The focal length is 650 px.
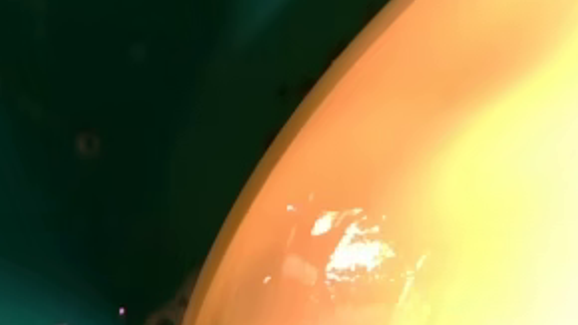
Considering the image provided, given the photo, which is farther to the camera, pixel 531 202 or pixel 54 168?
pixel 531 202

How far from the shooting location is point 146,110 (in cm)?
8.0

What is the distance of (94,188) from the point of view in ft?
0.272

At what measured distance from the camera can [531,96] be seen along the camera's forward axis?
3.80 inches

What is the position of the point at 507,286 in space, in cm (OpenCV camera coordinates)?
(3.4, 2.0, 11.1)

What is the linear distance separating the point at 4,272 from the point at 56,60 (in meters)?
0.032

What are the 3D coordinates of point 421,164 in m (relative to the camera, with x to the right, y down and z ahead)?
(0.018, 0.000, 0.097)

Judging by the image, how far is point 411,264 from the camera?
0.105 m

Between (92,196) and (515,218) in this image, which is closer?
(92,196)

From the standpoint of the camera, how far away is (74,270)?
0.284ft

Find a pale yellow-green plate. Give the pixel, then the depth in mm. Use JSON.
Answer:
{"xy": [535, 208], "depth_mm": 106}

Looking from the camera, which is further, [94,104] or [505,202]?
[505,202]

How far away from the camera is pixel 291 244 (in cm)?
9.7

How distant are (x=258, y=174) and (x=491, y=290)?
4.5 cm

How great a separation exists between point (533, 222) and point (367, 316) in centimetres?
2.9

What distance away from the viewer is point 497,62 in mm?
93

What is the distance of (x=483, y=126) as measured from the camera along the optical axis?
9.7cm
